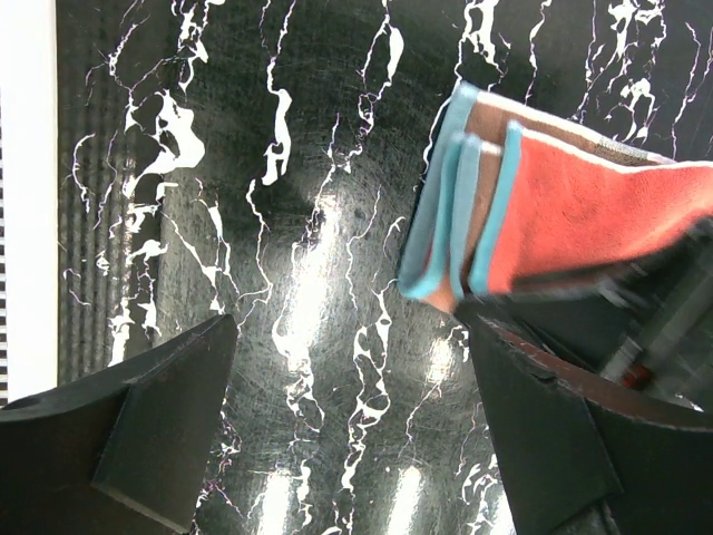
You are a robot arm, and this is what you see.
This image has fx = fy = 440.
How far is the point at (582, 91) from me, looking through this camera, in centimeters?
28.6
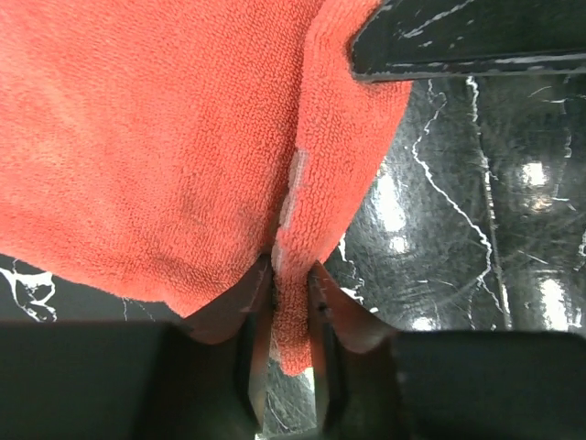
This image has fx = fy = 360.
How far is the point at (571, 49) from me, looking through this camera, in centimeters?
8.2
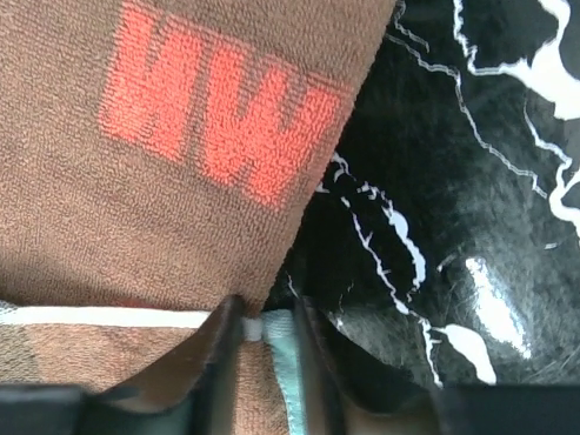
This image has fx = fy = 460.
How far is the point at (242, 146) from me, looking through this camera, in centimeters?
12.8
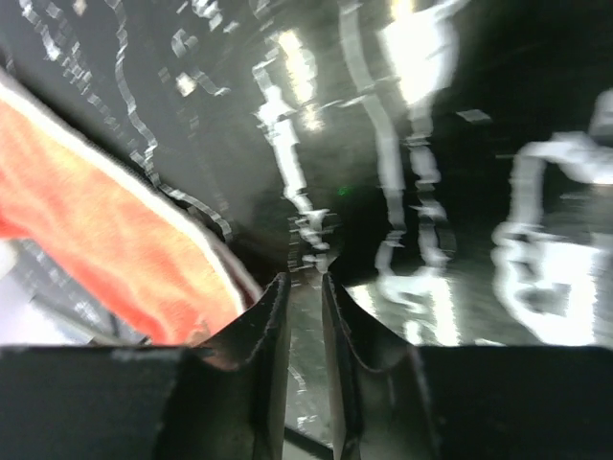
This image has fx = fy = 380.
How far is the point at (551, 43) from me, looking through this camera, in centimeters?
6.9
